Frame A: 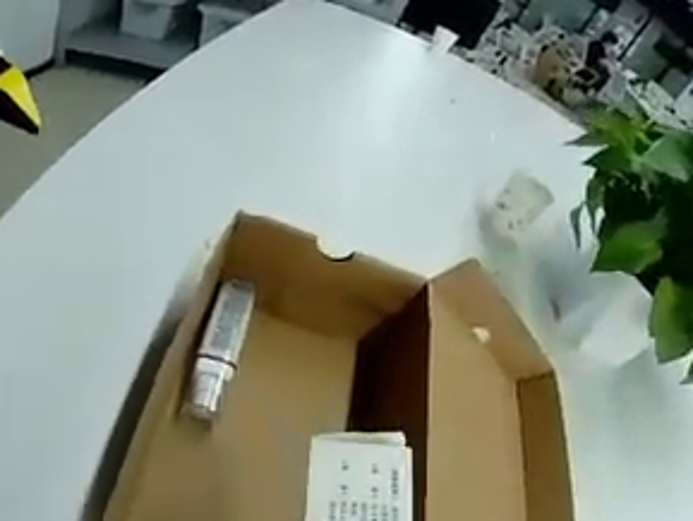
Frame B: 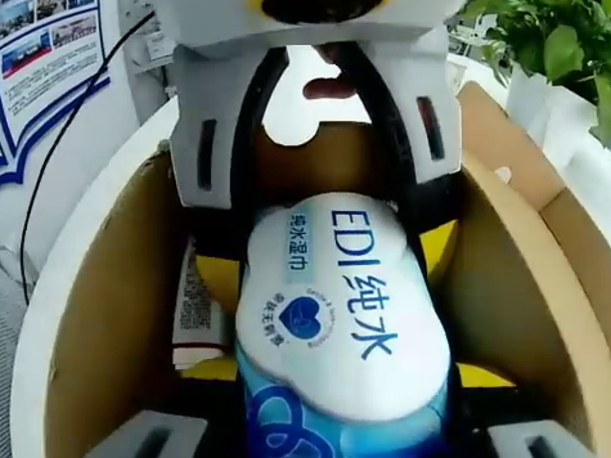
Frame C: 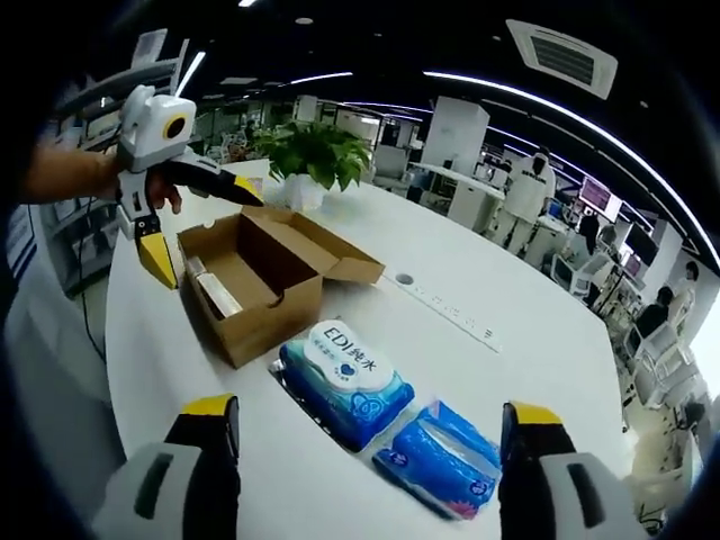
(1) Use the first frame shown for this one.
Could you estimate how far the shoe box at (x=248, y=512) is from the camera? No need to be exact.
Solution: 11 inches.
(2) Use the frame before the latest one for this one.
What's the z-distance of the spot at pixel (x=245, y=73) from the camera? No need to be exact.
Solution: 3 inches.
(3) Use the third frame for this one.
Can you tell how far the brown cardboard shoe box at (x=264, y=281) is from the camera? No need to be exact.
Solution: 16 inches.
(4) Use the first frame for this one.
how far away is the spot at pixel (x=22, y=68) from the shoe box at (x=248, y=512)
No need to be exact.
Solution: 93 inches.
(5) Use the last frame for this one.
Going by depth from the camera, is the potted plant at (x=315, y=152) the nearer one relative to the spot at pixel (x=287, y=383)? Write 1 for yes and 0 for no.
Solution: 0
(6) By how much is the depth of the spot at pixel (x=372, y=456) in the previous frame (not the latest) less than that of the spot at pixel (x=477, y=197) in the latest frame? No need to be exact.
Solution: 103 inches.
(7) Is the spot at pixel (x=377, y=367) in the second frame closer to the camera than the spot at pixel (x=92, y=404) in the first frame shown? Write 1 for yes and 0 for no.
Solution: 1
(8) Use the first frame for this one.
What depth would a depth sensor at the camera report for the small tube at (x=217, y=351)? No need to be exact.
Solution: 13 inches.
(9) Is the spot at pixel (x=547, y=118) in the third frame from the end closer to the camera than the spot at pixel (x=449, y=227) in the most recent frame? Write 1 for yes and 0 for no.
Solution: 0
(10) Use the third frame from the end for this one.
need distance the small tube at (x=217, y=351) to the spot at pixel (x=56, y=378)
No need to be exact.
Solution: 5 inches.
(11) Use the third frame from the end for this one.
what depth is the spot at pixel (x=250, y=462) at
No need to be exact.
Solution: 12 inches.
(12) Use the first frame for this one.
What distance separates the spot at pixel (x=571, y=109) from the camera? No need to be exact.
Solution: 201 inches.
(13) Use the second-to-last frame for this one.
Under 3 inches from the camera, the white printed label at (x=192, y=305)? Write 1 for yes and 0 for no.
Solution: 0
